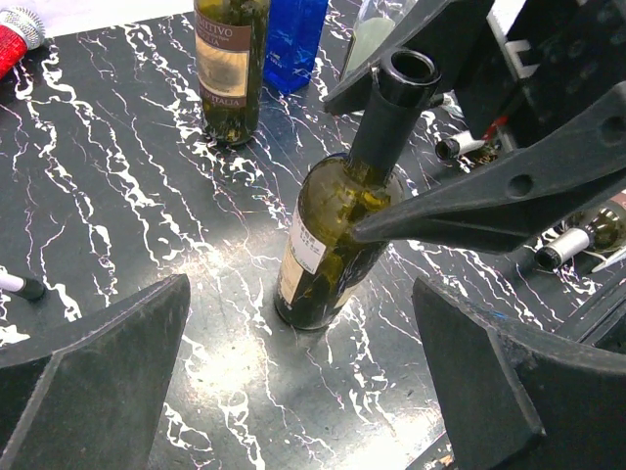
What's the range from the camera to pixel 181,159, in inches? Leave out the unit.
19.0

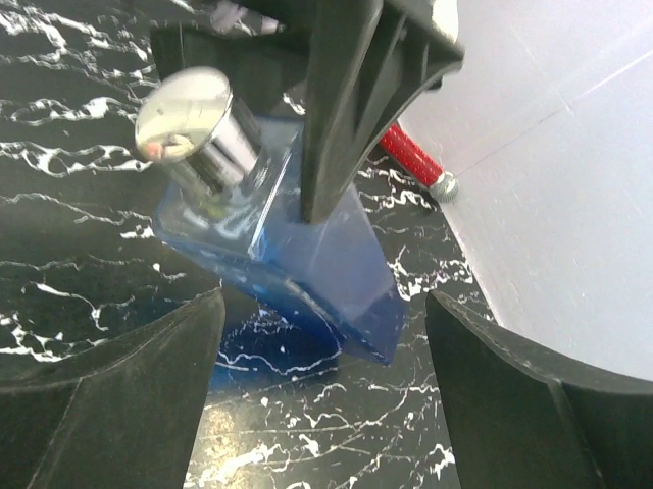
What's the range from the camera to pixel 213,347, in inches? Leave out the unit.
5.5

